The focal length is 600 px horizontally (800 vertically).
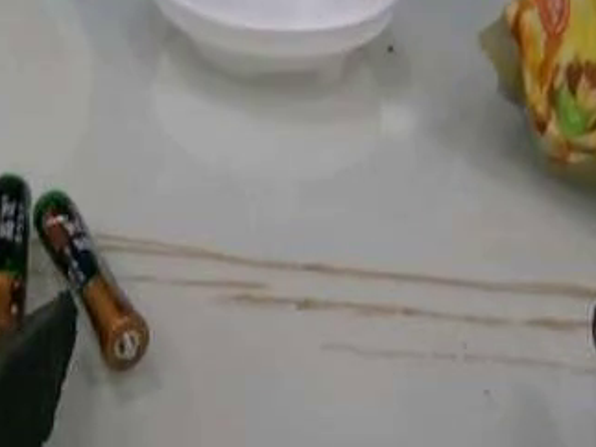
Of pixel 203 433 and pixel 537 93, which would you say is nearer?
pixel 203 433

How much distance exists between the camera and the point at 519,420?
0.399 ft

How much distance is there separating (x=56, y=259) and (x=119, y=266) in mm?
14

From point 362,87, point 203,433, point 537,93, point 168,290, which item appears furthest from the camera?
point 362,87

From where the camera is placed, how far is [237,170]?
0.570 ft

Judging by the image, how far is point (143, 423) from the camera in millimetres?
112

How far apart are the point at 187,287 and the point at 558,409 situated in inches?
3.31

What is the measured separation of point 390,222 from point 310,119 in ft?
0.154

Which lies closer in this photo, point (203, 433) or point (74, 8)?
point (203, 433)

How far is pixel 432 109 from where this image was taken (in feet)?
0.687

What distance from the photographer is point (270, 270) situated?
0.478ft

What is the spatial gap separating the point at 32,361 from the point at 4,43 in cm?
15.2

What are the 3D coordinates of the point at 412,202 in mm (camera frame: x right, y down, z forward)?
(32, -4, 171)

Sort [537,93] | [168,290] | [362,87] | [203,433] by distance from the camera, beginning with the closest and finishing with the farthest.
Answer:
[203,433] → [168,290] → [537,93] → [362,87]

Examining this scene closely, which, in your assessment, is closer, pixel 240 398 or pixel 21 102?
pixel 240 398

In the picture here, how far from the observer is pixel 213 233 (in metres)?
0.153

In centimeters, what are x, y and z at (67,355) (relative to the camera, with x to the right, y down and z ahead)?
(-4.4, 1.9, 11.0)

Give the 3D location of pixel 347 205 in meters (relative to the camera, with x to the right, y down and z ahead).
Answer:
(0.014, -0.003, 0.168)

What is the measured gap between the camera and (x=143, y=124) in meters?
0.186

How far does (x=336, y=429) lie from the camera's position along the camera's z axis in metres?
0.116

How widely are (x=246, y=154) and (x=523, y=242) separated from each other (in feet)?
0.264

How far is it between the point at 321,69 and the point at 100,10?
0.096m

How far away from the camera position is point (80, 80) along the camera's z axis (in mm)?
202
